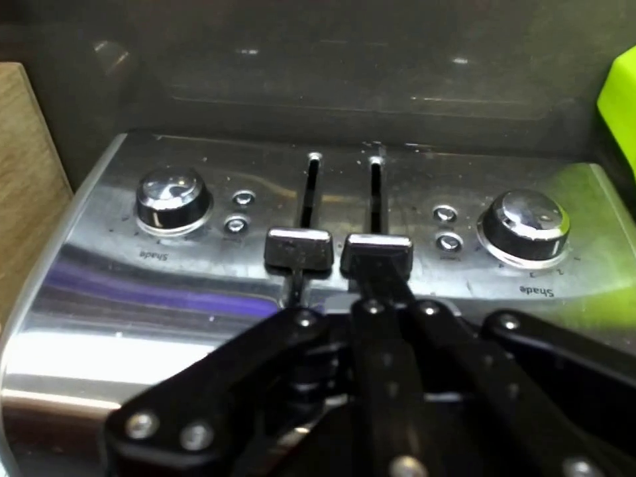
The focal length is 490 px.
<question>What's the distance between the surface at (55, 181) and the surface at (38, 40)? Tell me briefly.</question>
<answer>Estimated: 9.5 cm.</answer>
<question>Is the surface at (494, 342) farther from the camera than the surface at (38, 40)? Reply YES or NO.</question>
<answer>NO</answer>
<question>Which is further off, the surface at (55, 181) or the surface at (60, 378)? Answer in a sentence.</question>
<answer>The surface at (55, 181) is the more distant one.</answer>
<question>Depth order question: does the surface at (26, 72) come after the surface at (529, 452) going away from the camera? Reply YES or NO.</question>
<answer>YES</answer>
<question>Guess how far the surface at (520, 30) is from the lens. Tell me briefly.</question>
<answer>Depth: 27.9 cm.</answer>
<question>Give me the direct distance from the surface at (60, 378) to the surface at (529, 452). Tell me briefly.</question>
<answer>roughly 17.3 cm</answer>
